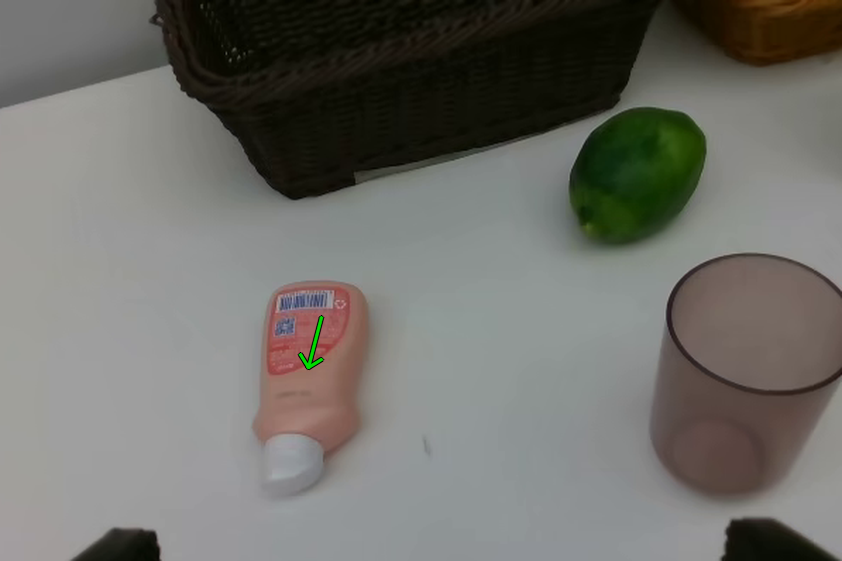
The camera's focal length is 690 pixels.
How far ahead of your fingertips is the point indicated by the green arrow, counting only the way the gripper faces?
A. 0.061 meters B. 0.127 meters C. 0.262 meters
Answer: C
